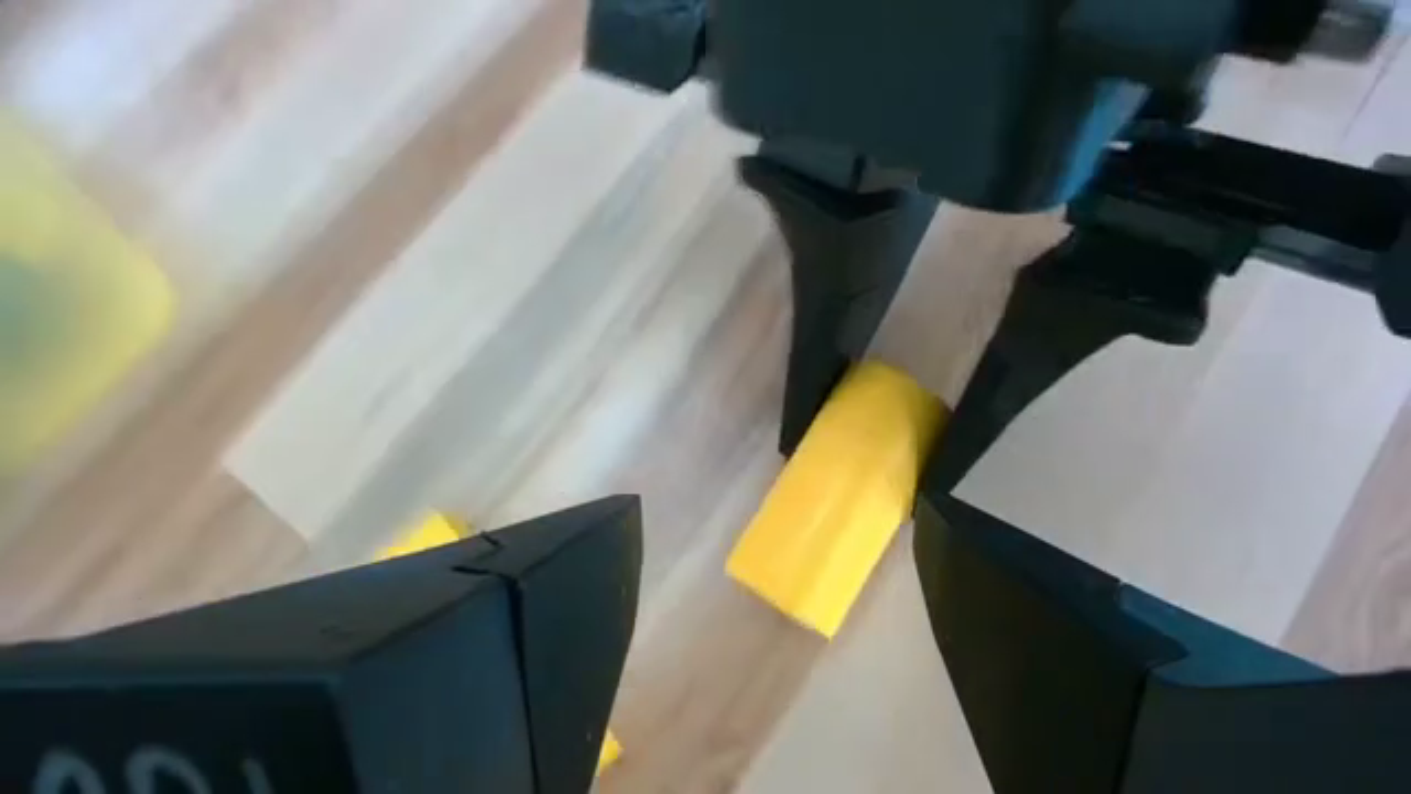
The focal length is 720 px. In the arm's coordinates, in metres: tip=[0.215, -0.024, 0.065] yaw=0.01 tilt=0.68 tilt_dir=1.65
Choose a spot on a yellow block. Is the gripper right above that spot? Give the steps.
Yellow block: at (834, 510)
Going straight down, the gripper lands at: (770, 579)
Offset right in the image ≈ 0.014 m
Offset up in the image ≈ 0.013 m
Image right, in the arm's axes = (cos(yaw), sin(yaw)) = (cos(0.01), sin(0.01)) = (1.000, 0.010)
Image up, in the arm's axes = (-sin(yaw), cos(yaw)) = (-0.010, 1.000)
Move = offset right × image right + offset up × image up = 0.014 × (1.000, 0.010) + 0.013 × (-0.010, 1.000) = (0.014, 0.013) m
New position = tip + move = (0.215, -0.024) + (0.014, 0.013) = (0.229, -0.011) m
Distance to move = √(0.014² + 0.013²) = 0.019 m
Lined up (within 0.02 m)? 0.019 < 0.02, so yes
